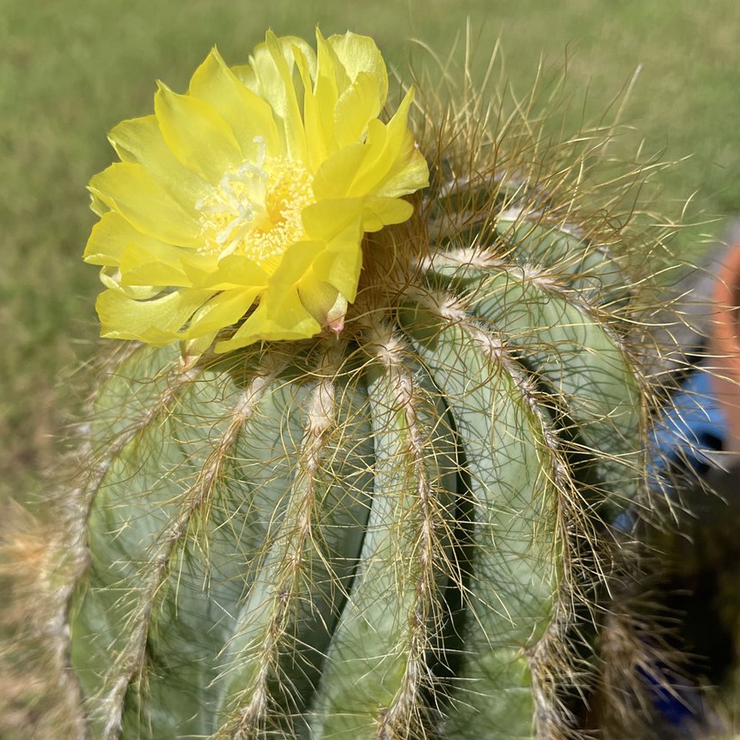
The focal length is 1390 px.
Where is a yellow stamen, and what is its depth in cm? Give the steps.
Pixel: (256, 209)
Opposite edges: (213, 250), (303, 165)
Apparent size = sqrt((303 - 213)^2 + (250 - 165)^2) = 124 px
True size: about 1.7 cm
Depth = focal length * true size / apparent size = 1390 * 1.7 / 124 = 19.1 cm
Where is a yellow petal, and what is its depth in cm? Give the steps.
Pixel: (282, 90)
Opposite edges: (269, 30), (300, 162)
Apparent size = sqrt((300 - 269)^2 + (162 - 30)^2) = 136 px
True size: about 1.9 cm
Depth = focal length * true size / apparent size = 1390 * 1.9 / 136 = 19.4 cm
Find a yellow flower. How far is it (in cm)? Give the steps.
Pixel: (250, 196)
Opposite edges: (103, 331), (385, 75)
Apparent size = sqrt((385 - 103)^2 + (331 - 75)^2) = 381 px
True size: about 5.3 cm
Depth = focal length * true size / apparent size = 1390 * 5.3 / 381 = 19.3 cm
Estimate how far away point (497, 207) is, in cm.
21.6
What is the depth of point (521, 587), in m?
0.196
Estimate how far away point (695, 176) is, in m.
0.285
